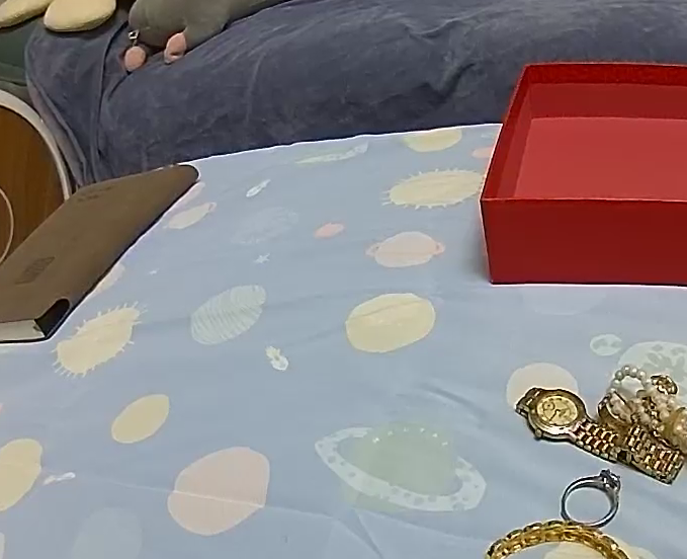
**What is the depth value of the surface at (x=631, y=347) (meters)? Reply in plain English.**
The surface at (x=631, y=347) sits about 0.253 m away.

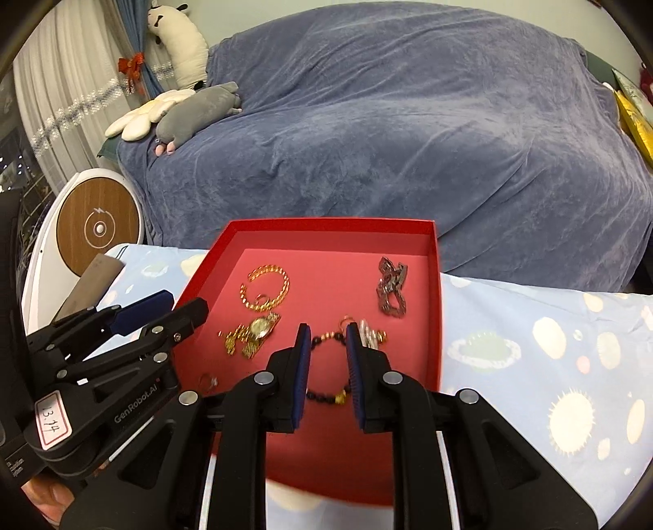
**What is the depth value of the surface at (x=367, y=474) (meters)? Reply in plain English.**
The surface at (x=367, y=474) sits about 0.135 m away.

